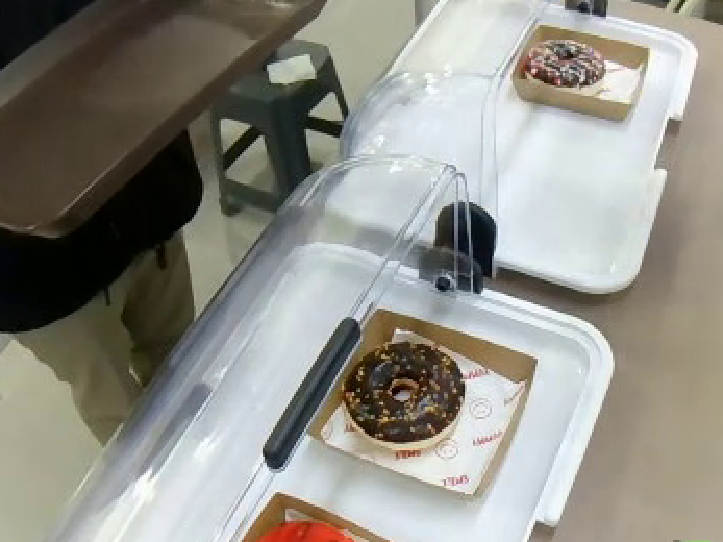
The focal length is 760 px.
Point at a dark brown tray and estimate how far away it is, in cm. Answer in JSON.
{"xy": [76, 115], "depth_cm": 53.0}
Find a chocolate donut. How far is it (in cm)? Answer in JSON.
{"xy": [405, 390], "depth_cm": 60.3}
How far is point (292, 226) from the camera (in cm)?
72.5
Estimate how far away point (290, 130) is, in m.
1.920
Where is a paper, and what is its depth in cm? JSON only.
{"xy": [457, 465], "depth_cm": 56.7}
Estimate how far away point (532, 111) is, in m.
0.857
